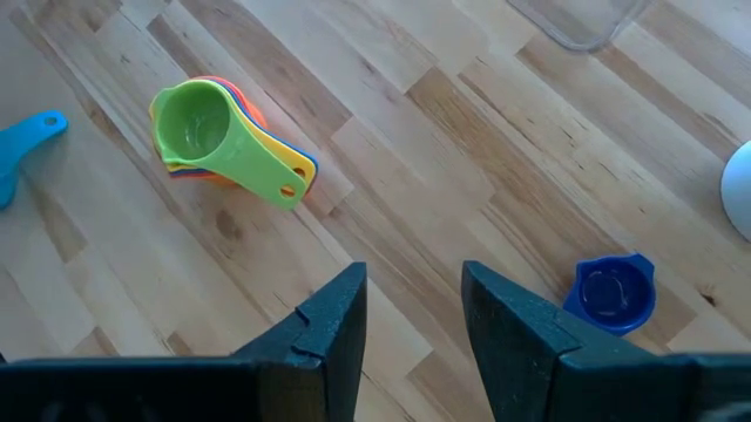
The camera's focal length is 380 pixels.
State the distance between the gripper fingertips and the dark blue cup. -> 245mm
